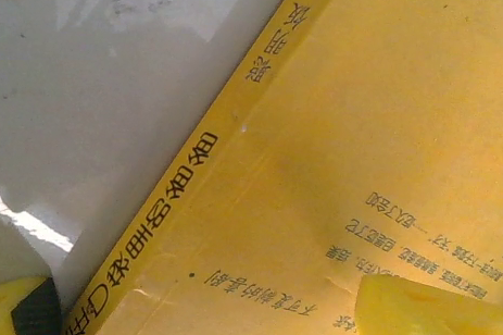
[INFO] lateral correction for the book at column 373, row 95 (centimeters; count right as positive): 3.2
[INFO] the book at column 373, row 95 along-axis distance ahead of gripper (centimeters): 1.1
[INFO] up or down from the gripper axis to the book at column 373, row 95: up
